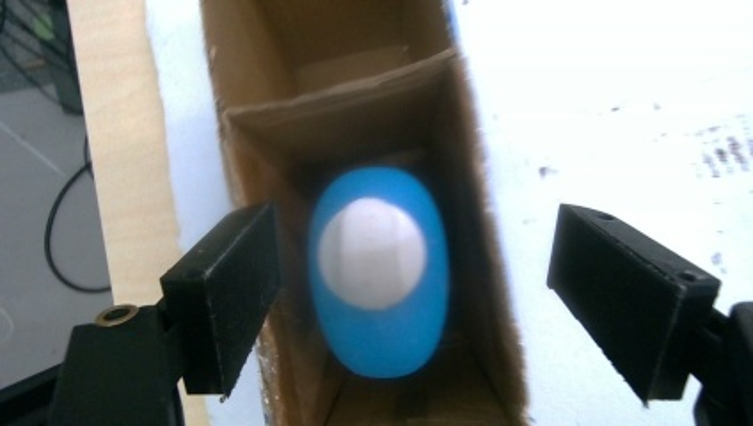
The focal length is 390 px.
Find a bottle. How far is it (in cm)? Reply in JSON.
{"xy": [384, 293], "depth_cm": 11.5}
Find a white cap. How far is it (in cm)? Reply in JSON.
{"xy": [372, 252], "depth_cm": 11.2}
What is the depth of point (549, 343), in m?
0.293
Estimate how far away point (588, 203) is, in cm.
29.8
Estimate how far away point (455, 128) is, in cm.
16.8
